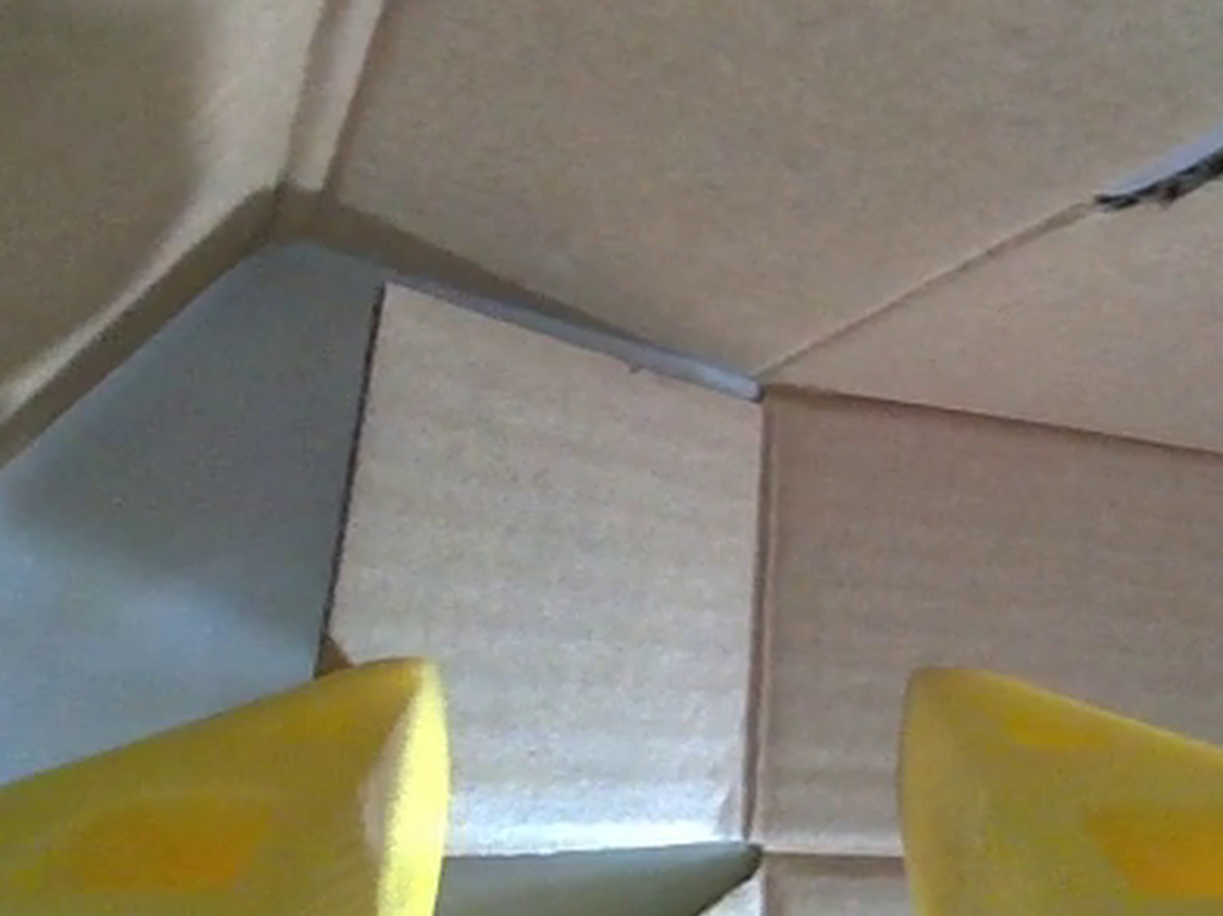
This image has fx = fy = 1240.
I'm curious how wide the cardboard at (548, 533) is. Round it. 4 cm
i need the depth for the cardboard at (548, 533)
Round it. 13 cm
